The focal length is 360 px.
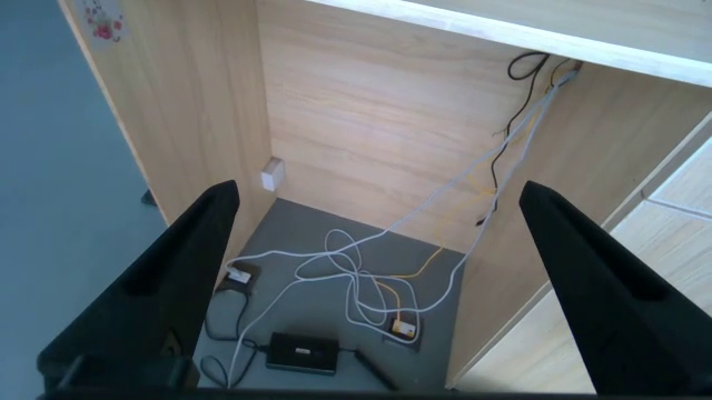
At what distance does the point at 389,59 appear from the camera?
2.917 feet

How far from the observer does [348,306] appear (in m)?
1.167

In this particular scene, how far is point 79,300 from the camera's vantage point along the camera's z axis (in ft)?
3.645

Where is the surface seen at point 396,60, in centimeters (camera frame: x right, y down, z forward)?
(10.0, -35.0, 88.4)

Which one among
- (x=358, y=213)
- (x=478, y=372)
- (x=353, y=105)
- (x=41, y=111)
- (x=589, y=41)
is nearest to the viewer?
(x=589, y=41)

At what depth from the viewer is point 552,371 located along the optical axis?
0.765 m

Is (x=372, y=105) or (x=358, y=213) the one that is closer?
(x=372, y=105)

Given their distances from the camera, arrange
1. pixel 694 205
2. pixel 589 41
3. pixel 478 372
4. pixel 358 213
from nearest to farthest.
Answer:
1. pixel 589 41
2. pixel 694 205
3. pixel 478 372
4. pixel 358 213

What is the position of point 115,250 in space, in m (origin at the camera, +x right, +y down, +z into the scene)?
(-0.799, 0.148, 1.225)

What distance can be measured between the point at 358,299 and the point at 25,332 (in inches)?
37.44

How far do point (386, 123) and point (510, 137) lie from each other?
32.1cm

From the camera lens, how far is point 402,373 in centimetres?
106.3

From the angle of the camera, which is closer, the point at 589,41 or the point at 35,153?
the point at 589,41

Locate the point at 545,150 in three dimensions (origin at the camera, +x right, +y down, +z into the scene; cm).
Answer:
(41.0, -12.0, 79.1)

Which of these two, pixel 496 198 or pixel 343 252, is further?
pixel 343 252

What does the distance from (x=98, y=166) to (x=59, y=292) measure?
533 millimetres

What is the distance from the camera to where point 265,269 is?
1.220m

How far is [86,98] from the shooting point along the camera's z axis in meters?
1.638

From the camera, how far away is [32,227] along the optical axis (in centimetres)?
125.3

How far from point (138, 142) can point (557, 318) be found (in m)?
0.783

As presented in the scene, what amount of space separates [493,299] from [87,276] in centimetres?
120.8

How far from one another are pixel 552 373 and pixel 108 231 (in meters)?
1.384

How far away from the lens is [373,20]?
0.839m
